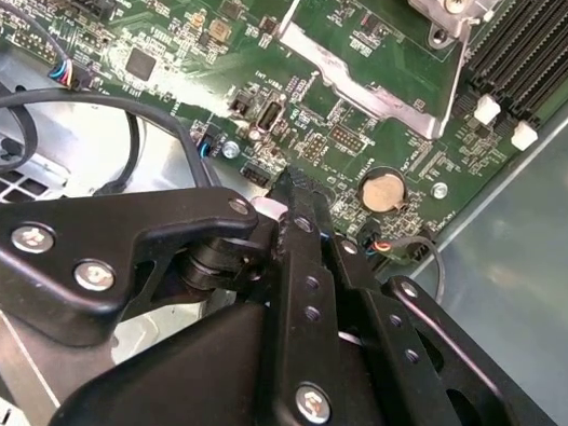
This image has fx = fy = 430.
Operator: How far does the green motherboard located at column 194, row 41 sit from the surface at column 183, row 21? Measure in inches.
Robot: 0.4
Operator: Need depth of the green motherboard located at column 194, row 41 from the camera. Measure in inches.
Robot: 7.0
Operator: How far from the camera would you say the surface at column 271, row 290 is? Measure in inches.
Robot: 3.6
Operator: Could you estimate how far the surface at column 183, row 21 is from the camera? Measure in inches.
Robot: 6.8
